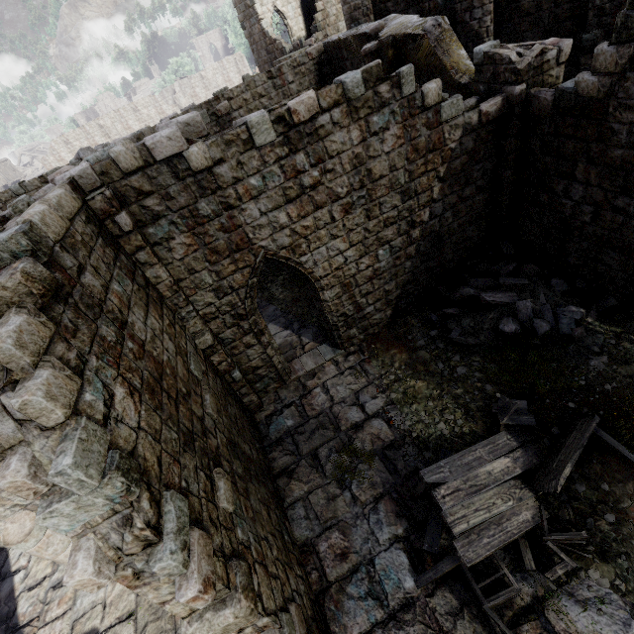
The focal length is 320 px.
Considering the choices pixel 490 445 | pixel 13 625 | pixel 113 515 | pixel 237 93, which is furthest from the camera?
pixel 237 93

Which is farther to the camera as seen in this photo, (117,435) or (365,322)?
(365,322)

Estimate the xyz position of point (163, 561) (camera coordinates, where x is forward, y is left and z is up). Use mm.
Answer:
(2971, 1434, -2288)

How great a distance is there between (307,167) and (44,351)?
17.9ft

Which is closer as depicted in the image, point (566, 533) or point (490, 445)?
point (566, 533)

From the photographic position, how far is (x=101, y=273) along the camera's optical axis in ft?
14.8

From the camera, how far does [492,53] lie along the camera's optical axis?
23.0ft

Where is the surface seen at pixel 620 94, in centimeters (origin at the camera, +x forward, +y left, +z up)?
(556, -532, 390)

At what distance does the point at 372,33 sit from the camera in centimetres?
1026

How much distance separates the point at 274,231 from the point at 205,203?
1501 mm

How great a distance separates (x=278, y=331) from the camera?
11.7m

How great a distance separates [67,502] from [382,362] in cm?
758

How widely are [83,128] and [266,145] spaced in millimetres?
51110

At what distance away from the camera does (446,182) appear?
26.0 feet

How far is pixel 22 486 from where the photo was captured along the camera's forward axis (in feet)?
8.79

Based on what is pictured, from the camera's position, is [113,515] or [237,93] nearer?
[113,515]

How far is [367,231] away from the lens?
785cm

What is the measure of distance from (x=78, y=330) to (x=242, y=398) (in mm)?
5713

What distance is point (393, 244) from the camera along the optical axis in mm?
8375

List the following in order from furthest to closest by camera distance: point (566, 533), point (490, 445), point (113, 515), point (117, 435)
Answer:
point (490, 445) > point (566, 533) > point (117, 435) > point (113, 515)

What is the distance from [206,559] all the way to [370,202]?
7.10 meters

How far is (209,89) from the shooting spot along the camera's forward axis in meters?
42.9

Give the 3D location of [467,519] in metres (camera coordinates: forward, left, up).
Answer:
(5.30, -2.51, -3.39)
